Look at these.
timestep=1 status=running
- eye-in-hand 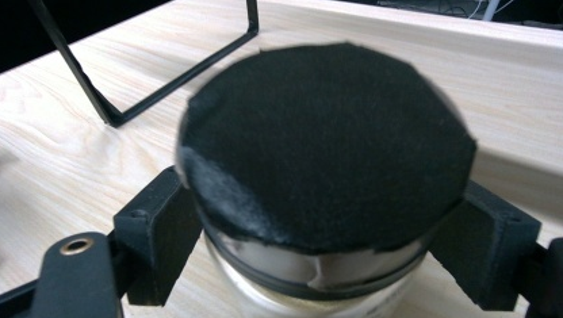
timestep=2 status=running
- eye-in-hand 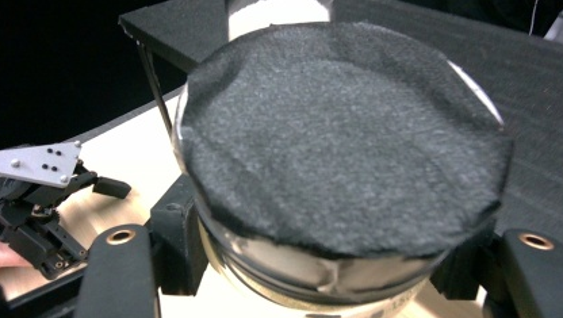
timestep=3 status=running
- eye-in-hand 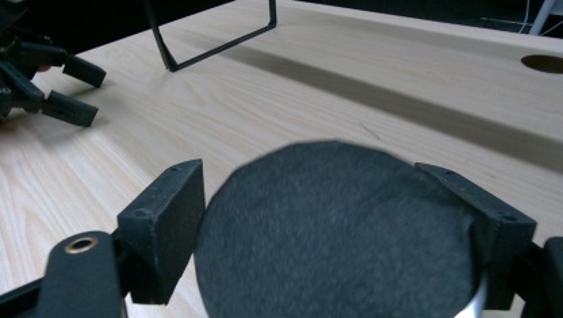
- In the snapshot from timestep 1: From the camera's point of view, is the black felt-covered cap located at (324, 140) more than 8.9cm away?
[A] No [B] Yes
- A
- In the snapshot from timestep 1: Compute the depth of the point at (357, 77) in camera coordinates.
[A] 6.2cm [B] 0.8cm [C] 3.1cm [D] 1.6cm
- A
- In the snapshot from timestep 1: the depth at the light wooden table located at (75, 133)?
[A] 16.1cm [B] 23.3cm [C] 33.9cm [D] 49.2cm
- B
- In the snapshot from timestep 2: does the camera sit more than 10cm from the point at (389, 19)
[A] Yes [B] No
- A
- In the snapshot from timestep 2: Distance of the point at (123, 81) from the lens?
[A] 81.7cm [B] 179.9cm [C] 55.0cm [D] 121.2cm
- D
